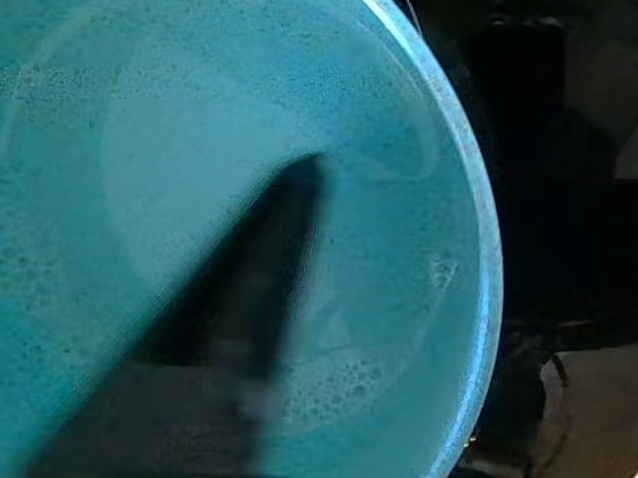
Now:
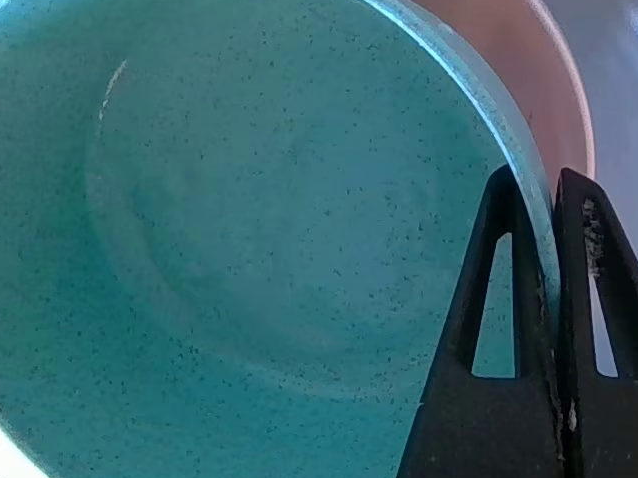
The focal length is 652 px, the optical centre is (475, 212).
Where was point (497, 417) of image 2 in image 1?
on the gripper
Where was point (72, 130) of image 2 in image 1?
out of view
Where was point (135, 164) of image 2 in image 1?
out of view
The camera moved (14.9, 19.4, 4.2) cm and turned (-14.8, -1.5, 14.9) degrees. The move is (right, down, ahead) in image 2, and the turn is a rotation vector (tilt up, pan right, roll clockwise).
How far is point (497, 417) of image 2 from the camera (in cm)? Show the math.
Same point in image 1: it moves with the camera, so can't triangulate
Depth by eye ≈ 8.0 cm
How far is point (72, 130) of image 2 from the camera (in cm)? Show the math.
Same point in image 1: out of view, so can't triangulate
Depth by eye ≈ 16.5 cm
